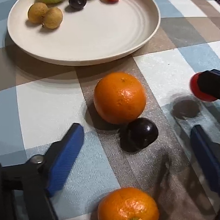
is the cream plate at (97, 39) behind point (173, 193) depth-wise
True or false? true
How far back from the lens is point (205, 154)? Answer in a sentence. The depth is 0.081 meters.
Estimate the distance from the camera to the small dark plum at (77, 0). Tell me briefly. Close to 0.183 meters.
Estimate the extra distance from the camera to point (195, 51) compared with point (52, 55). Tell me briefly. About 0.034 meters.
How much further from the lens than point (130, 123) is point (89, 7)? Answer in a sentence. Point (89, 7) sits 0.071 meters further back.
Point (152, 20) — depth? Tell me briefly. 0.185 meters, roughly.
